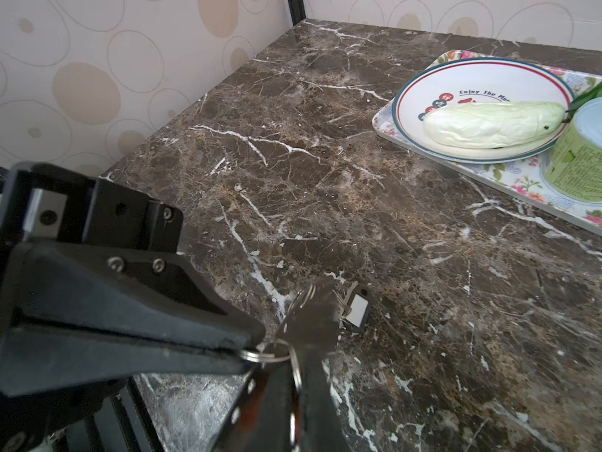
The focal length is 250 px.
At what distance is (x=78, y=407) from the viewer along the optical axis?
0.113 m

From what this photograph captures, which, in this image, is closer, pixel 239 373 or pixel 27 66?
pixel 239 373

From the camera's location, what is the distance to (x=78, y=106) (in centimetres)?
47.9

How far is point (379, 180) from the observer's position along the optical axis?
0.334 metres

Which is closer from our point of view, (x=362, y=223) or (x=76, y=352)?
(x=76, y=352)

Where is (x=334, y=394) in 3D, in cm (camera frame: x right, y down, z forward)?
(3.0, 13.8, 22.4)

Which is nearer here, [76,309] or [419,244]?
[76,309]

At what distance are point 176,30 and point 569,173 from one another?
2.289 feet

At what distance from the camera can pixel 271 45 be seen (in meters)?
0.634

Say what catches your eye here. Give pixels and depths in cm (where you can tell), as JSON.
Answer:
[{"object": "white label", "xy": [358, 308], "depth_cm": 24.9}, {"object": "split ring", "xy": [263, 356]}]

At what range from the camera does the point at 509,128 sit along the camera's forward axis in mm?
272

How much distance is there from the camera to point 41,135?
0.463m

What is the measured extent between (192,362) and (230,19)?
0.743 m

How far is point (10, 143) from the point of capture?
0.440 metres

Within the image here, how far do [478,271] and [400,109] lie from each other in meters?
0.230

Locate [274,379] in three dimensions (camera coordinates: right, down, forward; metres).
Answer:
(-0.008, 0.042, 0.075)

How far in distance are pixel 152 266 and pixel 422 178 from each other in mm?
309

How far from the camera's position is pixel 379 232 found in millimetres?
295
